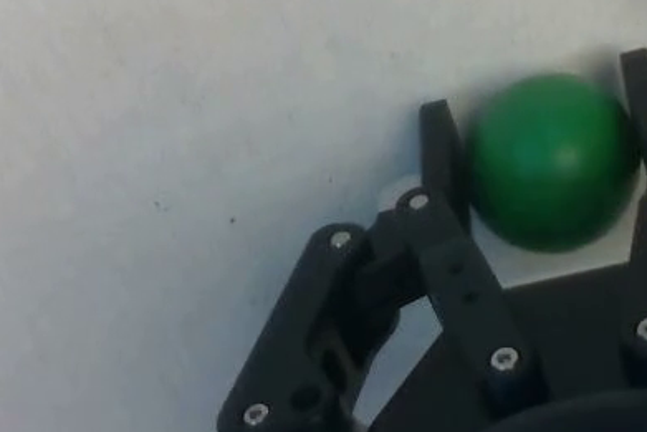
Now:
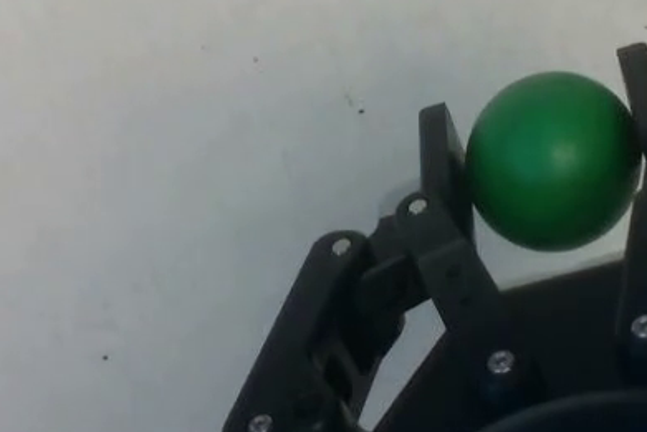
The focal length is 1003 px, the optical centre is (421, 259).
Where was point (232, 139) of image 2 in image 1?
[197, 322]
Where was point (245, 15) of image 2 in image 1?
[218, 163]
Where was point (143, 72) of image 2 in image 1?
[68, 240]
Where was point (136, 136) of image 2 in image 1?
[58, 323]
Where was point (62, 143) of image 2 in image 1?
out of view
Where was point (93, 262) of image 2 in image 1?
out of view
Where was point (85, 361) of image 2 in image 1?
out of view
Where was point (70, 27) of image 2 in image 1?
out of view
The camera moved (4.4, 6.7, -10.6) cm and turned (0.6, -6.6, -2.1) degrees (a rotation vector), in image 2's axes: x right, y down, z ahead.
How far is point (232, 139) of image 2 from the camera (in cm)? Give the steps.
Match in image 1: (197, 322)
Lens distortion: small
Without the rotation = (197, 322) rotated by (-0.6, 6.6, 2.1) degrees = (313, 325)
Disparity in y = 325 − 139 = 186 px
Pixels from centre = 325 − 259 = 66 px
Depth = (focal length × move down − pixels from centre × move ahead) ÷ disparity = (1003 × 6.7 − 66 × (-10.6)) ÷ 186 = (6720.1 − (-699.6)) ÷ 186 = 7419.7 ÷ 186 = 39.9 cm
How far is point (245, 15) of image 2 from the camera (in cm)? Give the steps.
Match in image 1: (218, 163)
Lens distortion: small
Without the rotation = (218, 163) rotated by (-0.6, 6.6, 2.1) degrees = (340, 170)
Disparity in y = 170 − 15 = 155 px
Pixels from centre = 170 − 259 = -89 px
Depth = (focal length × move down − pixels from centre × move ahead) ÷ disparity = (1003 × 6.7 − (-89) × (-10.6)) ÷ 155 = (6720.1 − 943.4) ÷ 155 = 5776.7 ÷ 155 = 37.3 cm
